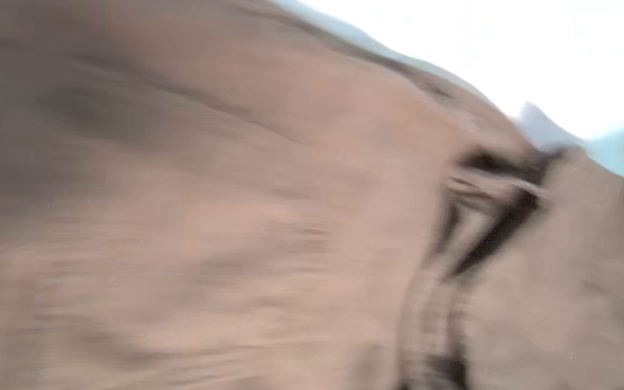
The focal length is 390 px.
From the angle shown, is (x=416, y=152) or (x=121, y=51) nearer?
(x=121, y=51)

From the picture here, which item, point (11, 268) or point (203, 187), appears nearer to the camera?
point (11, 268)

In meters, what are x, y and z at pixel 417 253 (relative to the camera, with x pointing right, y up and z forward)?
(0.058, -0.032, 0.248)

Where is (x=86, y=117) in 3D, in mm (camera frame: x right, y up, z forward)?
(-83, 27, 127)

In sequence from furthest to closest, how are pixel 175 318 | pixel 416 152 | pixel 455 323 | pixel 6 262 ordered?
pixel 455 323 > pixel 416 152 > pixel 175 318 > pixel 6 262

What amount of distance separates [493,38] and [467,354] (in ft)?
0.647

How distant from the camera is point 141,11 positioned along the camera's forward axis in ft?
0.448

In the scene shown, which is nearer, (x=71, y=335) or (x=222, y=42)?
(x=71, y=335)

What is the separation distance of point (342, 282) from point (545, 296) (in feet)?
0.613

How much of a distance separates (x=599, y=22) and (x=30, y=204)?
435mm

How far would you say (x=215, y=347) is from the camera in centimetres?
17.4

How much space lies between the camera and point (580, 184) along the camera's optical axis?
1.021 ft

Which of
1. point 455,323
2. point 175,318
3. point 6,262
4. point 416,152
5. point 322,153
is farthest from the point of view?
point 455,323

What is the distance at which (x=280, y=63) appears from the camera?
6.85 inches

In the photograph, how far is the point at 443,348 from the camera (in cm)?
27.1

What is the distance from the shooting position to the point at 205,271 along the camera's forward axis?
16.3cm

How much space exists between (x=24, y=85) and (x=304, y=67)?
0.117m

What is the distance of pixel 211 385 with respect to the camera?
17.5 cm

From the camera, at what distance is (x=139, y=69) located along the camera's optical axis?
138mm

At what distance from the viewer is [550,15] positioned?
33.0 centimetres

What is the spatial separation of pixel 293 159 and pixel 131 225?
0.078 meters

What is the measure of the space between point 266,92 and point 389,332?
154mm

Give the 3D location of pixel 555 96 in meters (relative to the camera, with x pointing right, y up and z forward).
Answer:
(0.186, 0.075, 0.357)
